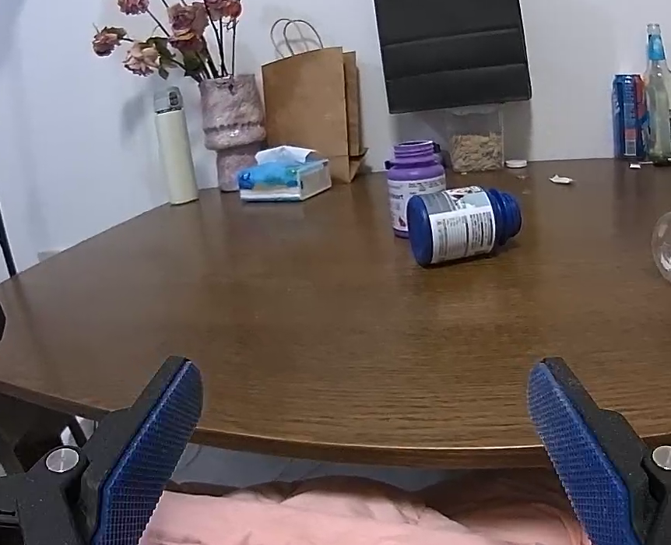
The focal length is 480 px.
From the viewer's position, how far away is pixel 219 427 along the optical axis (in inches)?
9.86

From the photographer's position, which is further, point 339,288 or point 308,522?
point 339,288

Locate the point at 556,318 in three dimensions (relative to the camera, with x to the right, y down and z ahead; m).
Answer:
(0.150, 0.034, 0.300)

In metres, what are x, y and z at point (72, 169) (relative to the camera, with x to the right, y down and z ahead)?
(-0.789, -0.287, 1.241)

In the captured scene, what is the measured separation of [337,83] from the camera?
858 millimetres

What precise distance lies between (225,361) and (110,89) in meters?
1.085

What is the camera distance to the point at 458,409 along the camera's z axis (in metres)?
0.235

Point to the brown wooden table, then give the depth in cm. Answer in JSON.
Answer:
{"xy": [296, 323], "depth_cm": 36.0}

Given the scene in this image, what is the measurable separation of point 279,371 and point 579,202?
465mm

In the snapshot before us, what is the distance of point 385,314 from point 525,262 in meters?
0.145

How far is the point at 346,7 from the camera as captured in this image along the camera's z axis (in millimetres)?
862

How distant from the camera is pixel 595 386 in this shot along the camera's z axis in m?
0.225

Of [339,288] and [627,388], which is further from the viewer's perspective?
[339,288]

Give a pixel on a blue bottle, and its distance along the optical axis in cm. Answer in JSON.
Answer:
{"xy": [464, 223], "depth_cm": 40.1}

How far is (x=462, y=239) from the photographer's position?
405 millimetres

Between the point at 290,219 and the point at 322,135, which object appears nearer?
the point at 290,219

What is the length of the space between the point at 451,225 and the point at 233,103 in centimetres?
65.9

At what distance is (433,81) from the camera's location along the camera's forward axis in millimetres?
764

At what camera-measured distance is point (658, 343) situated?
24.4cm

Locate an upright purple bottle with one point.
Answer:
[410,188]
